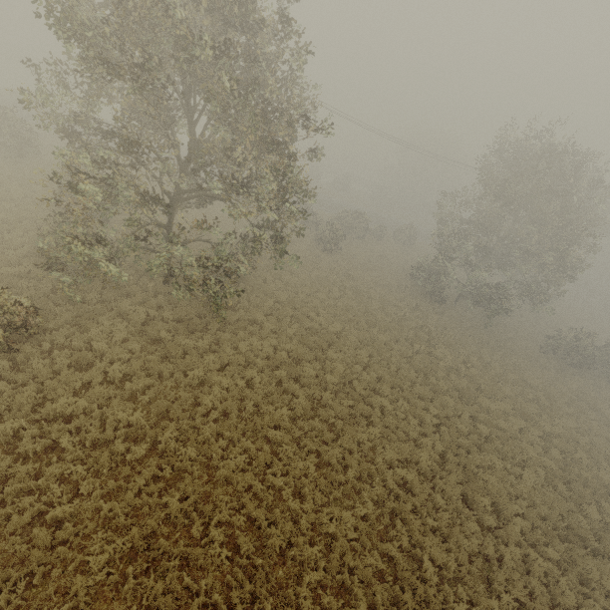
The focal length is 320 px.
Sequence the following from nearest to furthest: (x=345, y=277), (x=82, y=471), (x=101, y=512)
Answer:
(x=101, y=512) → (x=82, y=471) → (x=345, y=277)

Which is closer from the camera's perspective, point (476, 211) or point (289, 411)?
point (289, 411)

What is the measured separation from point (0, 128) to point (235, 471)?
87.7 ft

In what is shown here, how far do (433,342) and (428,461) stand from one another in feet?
34.7

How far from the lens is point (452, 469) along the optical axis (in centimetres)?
1320

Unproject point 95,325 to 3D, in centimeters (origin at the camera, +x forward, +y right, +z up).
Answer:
(1258, -819, -80)

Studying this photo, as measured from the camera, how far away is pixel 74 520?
8.03 meters

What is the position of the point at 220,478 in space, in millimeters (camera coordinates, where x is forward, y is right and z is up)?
(9982, -2635, -5465)

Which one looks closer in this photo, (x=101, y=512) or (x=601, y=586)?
(x=101, y=512)

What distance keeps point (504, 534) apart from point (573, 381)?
19280 millimetres

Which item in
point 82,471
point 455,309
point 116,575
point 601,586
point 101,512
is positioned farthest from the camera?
point 455,309

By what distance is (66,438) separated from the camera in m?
9.02

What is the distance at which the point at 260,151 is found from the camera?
12296 millimetres

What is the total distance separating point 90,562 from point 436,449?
498 inches

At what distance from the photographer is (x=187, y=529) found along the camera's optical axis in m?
8.67

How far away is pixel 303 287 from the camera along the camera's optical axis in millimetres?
21520

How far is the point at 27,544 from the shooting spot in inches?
291

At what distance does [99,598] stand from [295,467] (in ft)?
19.1

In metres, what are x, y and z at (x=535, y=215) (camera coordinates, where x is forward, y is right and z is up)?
(23.22, 16.92, 6.52)
